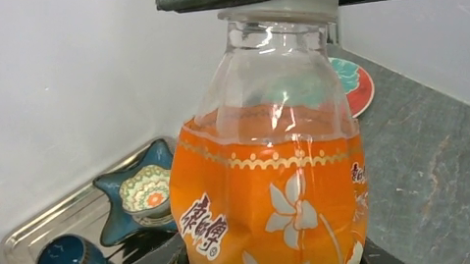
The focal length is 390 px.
If the camera stays put, does the white cap seen at (x=315, y=6) need to go right or left to end up horizontally centred?
Answer: left
What vertical direction in the picture is the white cap seen at (x=315, y=6) from the orange bottle, up or down?
Answer: up
